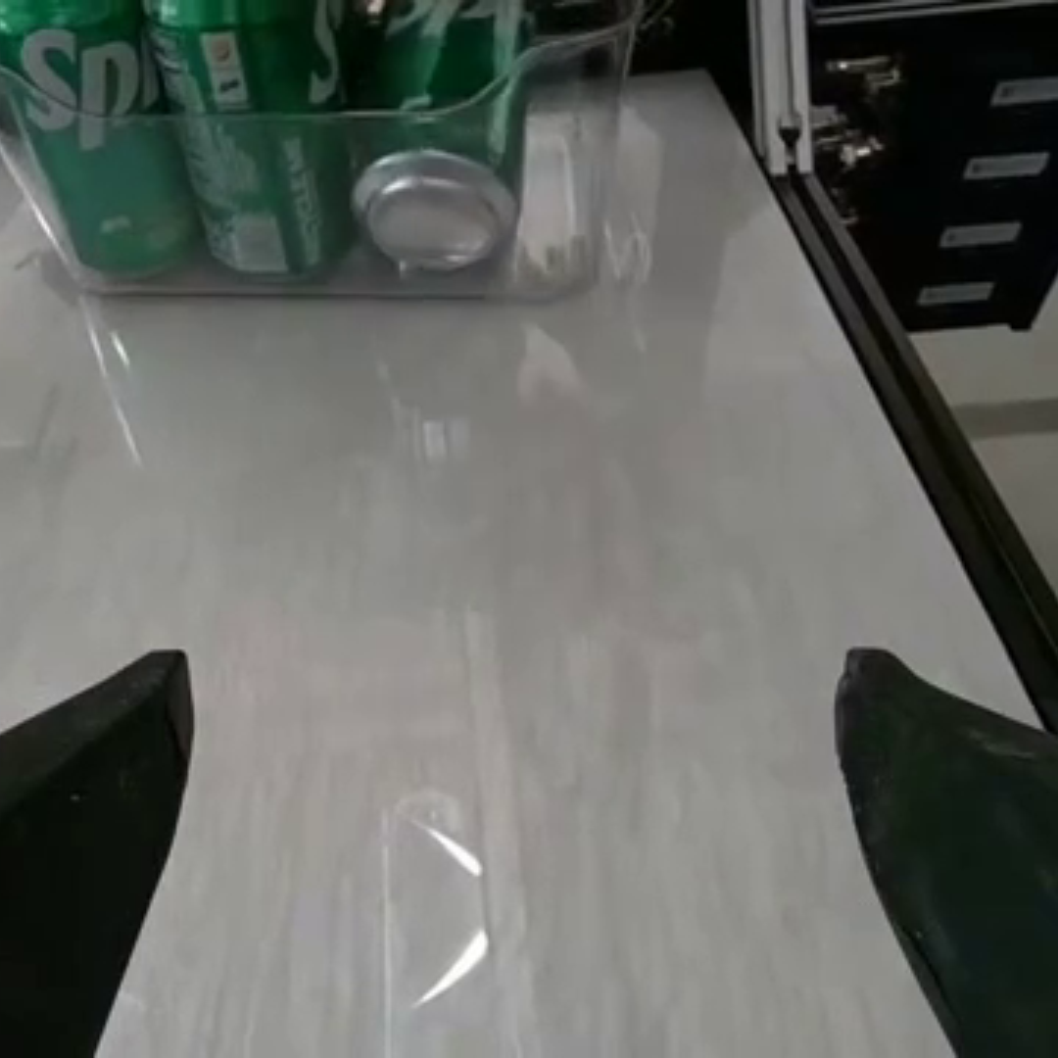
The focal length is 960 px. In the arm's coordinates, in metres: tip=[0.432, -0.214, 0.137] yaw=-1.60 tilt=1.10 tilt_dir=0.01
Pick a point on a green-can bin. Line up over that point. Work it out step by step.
Green-can bin: pixel (574, 148)
Going straight down, the gripper lands at: (530, 1048)
Error right in the image ≈ 0.038 m
Error up in the image ≈ 0.297 m
Image right, in the arm's axes = (cos(yaw), sin(yaw)) = (cos(-1.60), sin(-1.60)) = (-0.029, -1.000)
Image up, in the arm's axes = (-sin(yaw), cos(yaw)) = (1.000, -0.029)
Move = error right × image right + error up × image up = 0.038 × (-0.029, -1.000) + 0.297 × (1.000, -0.029) = (0.296, -0.047) m
New position = tip + move = (0.432, -0.214) + (0.296, -0.047) = (0.728, -0.261) m
Length of the move = √(0.296² + (-0.047)²) = 0.300 m
Already lined up (within 0.02 m)? 0.300 ≥ 0.02, so no
